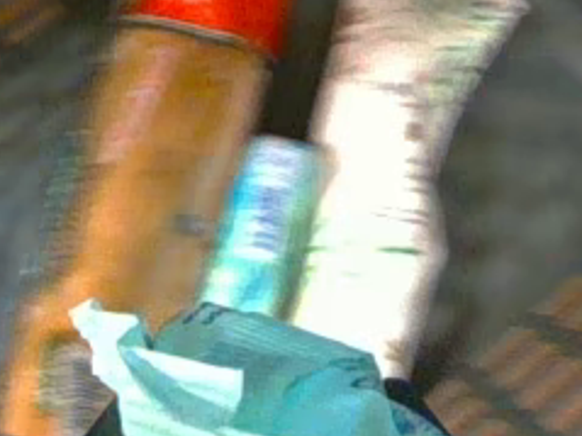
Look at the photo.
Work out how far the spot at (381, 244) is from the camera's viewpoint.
31.4 centimetres.
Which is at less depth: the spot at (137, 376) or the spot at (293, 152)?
The spot at (137, 376).
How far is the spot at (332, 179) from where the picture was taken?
31.9 centimetres.
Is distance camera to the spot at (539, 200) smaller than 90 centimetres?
Yes.
